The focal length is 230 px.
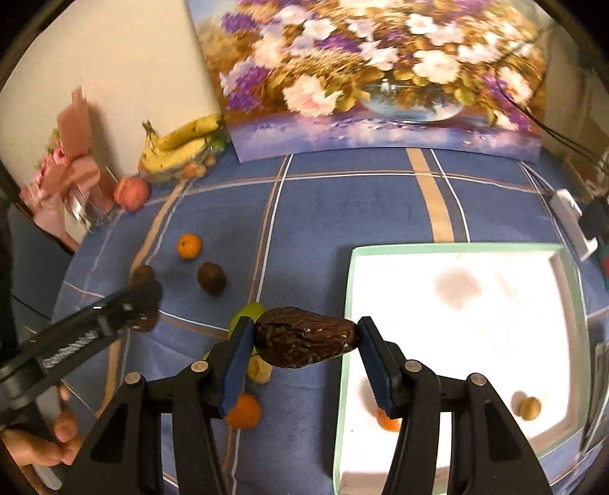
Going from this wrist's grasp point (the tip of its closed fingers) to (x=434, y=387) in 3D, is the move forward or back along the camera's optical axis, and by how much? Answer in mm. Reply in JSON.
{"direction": "back", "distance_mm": 71}

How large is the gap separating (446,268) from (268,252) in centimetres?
19.7

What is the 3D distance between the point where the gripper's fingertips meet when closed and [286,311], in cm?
2.2

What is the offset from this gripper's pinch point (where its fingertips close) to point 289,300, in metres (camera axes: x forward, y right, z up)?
(0.104, -0.015, -0.003)

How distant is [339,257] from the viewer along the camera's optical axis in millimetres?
243

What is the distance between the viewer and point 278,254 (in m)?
0.263

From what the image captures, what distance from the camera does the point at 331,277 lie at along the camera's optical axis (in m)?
0.235

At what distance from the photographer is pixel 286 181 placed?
0.324 m

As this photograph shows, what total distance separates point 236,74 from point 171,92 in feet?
0.618

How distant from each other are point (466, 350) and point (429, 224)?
0.141 m

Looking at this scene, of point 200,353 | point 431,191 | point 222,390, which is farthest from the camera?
point 431,191

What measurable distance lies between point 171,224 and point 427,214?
0.379 m

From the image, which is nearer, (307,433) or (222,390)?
(222,390)

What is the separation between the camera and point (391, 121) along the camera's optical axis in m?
0.290

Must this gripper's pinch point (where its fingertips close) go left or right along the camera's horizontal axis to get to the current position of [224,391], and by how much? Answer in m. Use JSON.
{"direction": "left", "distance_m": 0.027}

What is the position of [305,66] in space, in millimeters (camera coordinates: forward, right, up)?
(247, 3, 278)

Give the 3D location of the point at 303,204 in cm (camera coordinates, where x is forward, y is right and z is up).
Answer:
(29.2, 0.0, 7.3)

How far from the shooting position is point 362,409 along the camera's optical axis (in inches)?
6.49

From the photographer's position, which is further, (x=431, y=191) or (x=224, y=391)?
(x=431, y=191)

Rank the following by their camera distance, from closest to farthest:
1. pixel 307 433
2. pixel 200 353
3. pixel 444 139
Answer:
pixel 307 433, pixel 200 353, pixel 444 139

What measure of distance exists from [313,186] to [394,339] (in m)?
0.217

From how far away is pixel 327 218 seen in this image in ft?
0.890

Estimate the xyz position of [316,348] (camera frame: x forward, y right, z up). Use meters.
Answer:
(0.099, 0.006, -0.039)

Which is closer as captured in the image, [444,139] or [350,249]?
[350,249]

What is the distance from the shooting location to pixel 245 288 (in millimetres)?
251

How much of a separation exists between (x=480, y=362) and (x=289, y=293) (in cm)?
20.5

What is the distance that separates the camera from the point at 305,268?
24.7 cm
